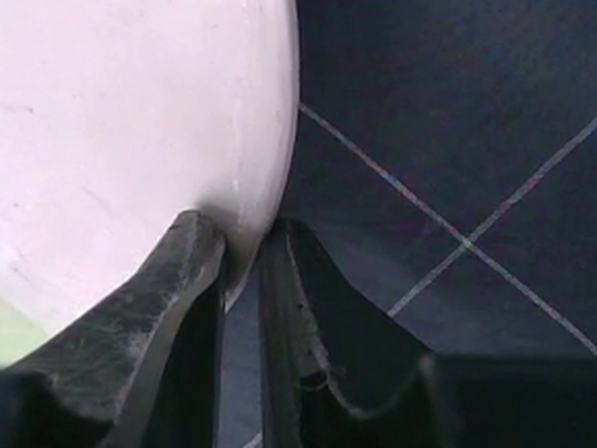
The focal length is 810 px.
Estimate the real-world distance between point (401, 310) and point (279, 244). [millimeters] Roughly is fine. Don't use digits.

Sixty-nine millimetres

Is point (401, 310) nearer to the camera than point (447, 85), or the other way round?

Point (447, 85)

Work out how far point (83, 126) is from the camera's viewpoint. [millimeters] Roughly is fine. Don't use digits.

One hundred fifty-one millimetres

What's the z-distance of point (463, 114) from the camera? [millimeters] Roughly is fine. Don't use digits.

One hundred sixty-one millimetres

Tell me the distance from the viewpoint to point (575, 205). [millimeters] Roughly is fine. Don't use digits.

One hundred sixty-four millimetres

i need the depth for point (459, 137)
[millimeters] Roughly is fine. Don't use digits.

One hundred sixty-four millimetres

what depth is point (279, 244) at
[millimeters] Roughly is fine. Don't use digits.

One hundred twenty-two millimetres

